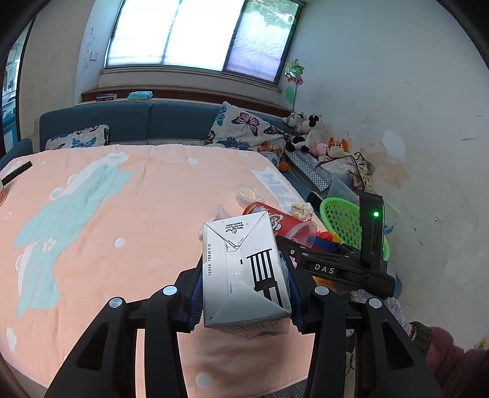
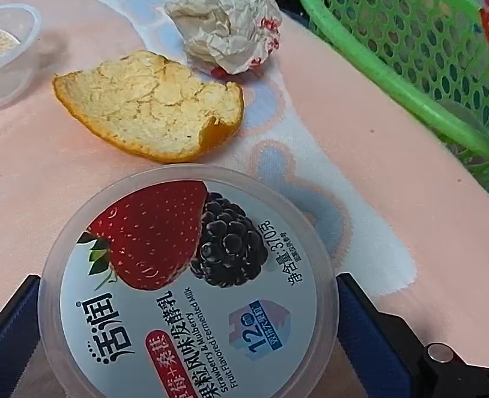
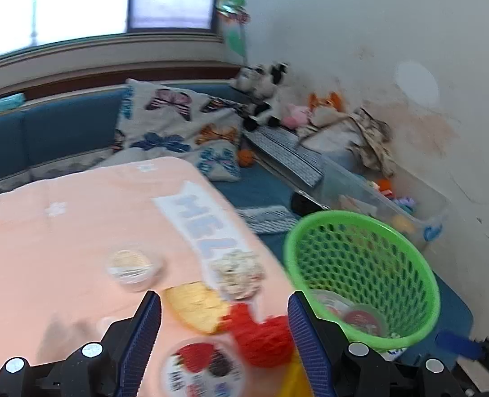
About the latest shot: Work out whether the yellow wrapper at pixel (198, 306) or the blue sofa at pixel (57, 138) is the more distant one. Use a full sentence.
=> Of the yellow wrapper at pixel (198, 306) and the blue sofa at pixel (57, 138), the one farther from the camera is the blue sofa.
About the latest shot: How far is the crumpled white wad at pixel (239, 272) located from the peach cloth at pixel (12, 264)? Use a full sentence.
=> The estimated distance from the peach cloth at pixel (12, 264) to the crumpled white wad at pixel (239, 272) is 0.330 metres.
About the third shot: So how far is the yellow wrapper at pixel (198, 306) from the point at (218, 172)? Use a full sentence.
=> From the yellow wrapper at pixel (198, 306) to the point at (218, 172) it is 0.923 metres.
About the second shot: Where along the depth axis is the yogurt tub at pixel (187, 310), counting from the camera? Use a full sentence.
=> The z-distance from the camera to the yogurt tub at pixel (187, 310) is 0.096 metres.
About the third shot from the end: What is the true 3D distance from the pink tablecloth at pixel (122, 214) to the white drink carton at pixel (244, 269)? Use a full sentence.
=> The real-world distance between the pink tablecloth at pixel (122, 214) and the white drink carton at pixel (244, 269) is approximately 0.326 metres.
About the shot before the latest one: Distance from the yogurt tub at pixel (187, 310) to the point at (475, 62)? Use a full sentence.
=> The real-world distance between the point at (475, 62) and the yogurt tub at pixel (187, 310) is approximately 0.414 metres.
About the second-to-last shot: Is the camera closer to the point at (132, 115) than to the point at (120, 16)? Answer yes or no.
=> yes
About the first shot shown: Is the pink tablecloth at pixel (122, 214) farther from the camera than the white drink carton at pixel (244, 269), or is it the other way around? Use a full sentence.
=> Between the white drink carton at pixel (244, 269) and the pink tablecloth at pixel (122, 214), the one that lies farther from the camera is the pink tablecloth.
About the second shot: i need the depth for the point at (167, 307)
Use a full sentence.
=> As far as I can tell, the point at (167, 307) is 0.095 metres from the camera.
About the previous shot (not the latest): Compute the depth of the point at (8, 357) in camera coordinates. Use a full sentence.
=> The estimated depth of the point at (8, 357) from the camera is 0.073 metres.
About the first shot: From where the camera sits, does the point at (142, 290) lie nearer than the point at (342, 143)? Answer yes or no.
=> yes
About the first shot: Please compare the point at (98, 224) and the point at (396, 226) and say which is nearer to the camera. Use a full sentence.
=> Of the point at (396, 226) and the point at (98, 224), the one nearer the lens is the point at (98, 224).
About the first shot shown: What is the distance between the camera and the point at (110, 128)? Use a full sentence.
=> From where the picture was taken, the point at (110, 128) is about 1.003 metres away.
